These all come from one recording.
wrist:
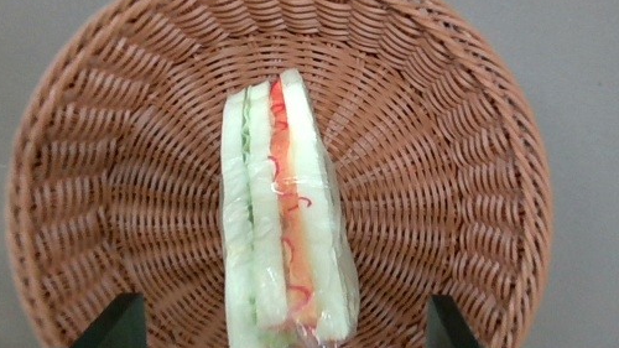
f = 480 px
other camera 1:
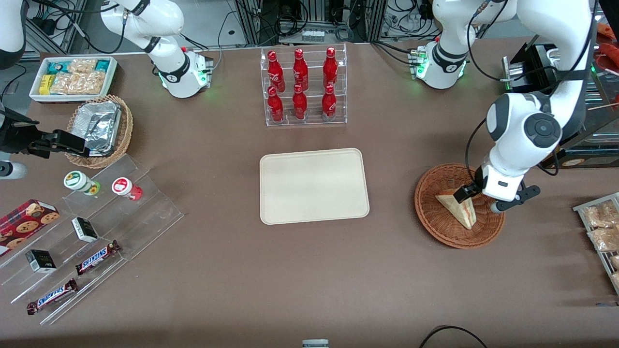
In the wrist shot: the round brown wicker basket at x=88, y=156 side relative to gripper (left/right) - left
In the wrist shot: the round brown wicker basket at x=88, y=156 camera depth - 28.0 cm
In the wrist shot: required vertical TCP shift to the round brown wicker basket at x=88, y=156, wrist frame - 2.8 cm up
